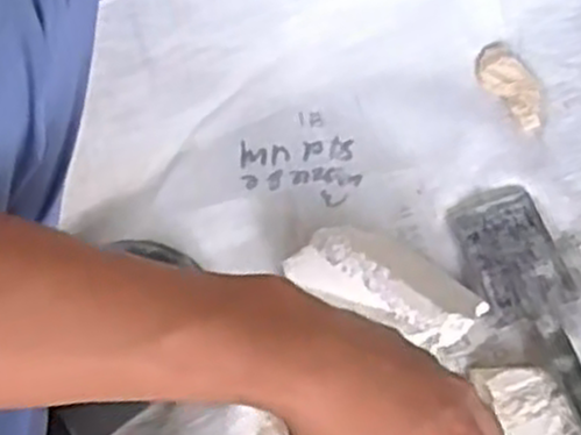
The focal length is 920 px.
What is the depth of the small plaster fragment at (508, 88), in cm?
73.4
